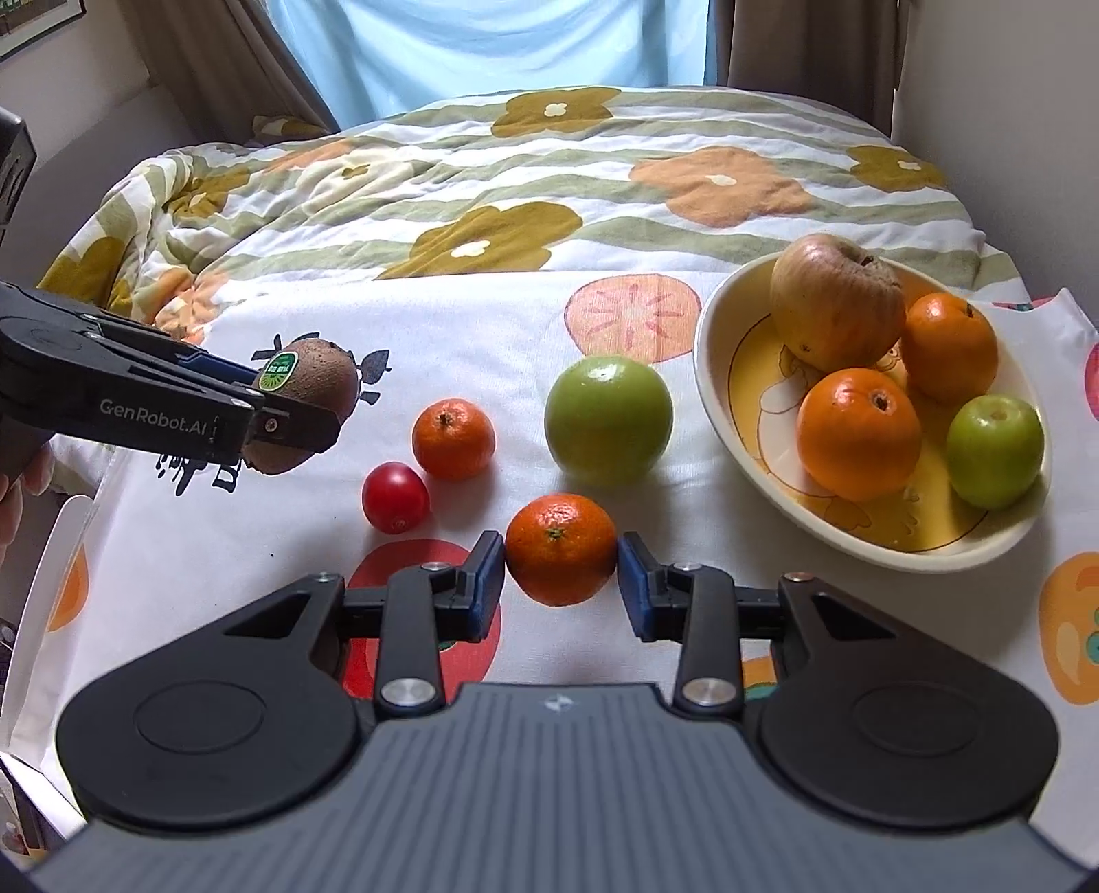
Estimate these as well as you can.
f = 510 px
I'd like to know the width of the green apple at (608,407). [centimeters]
5.2

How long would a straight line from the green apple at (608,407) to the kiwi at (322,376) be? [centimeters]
11.7

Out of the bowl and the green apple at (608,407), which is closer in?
green apple

